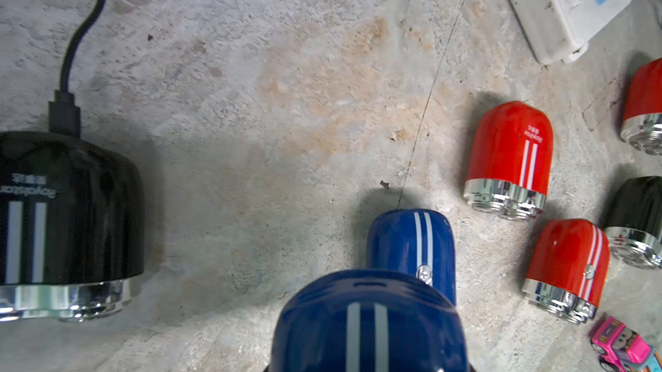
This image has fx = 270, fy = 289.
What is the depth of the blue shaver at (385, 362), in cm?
7.2
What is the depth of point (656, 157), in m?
0.263
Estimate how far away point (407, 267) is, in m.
0.151
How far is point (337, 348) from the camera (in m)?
0.067
